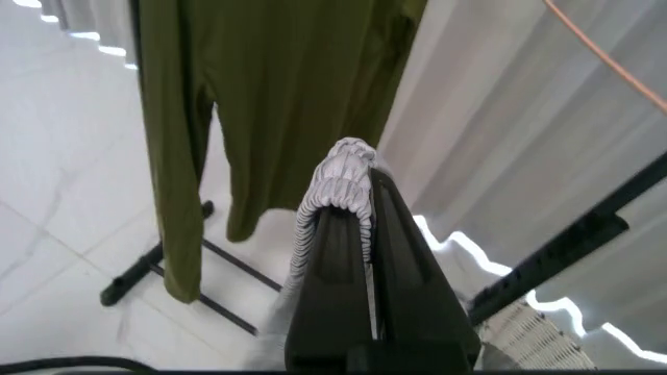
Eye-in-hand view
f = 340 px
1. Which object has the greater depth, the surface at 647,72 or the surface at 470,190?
surface at 470,190
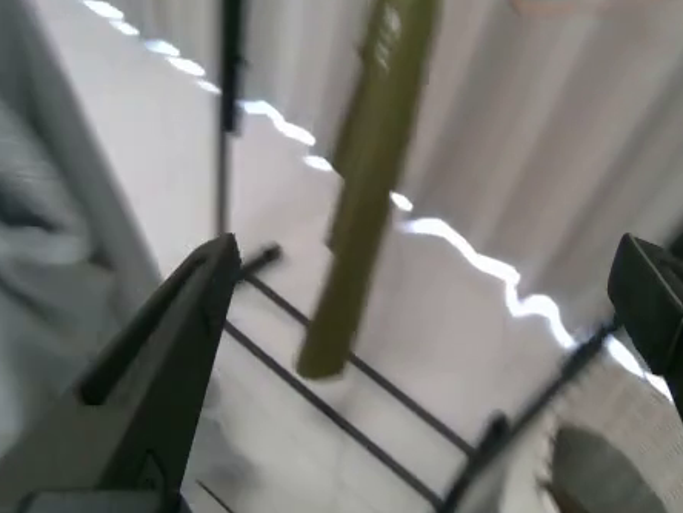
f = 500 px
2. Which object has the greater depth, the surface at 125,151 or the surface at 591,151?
surface at 125,151
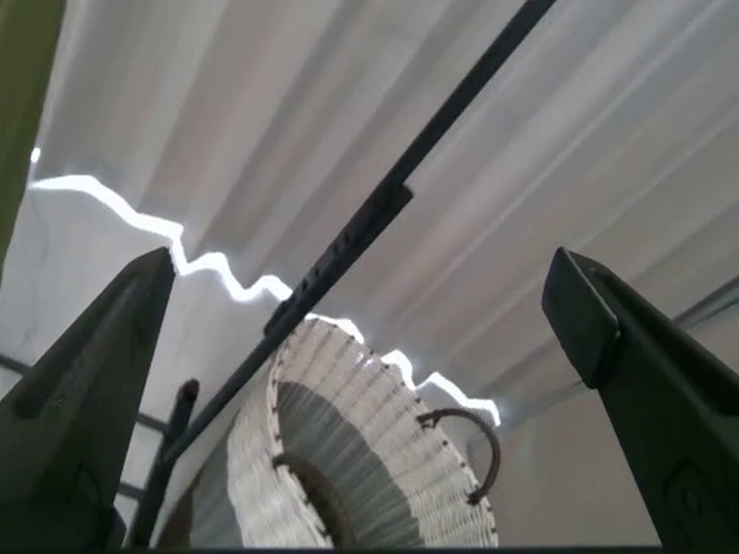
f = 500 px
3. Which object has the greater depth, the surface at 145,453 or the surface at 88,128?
surface at 88,128
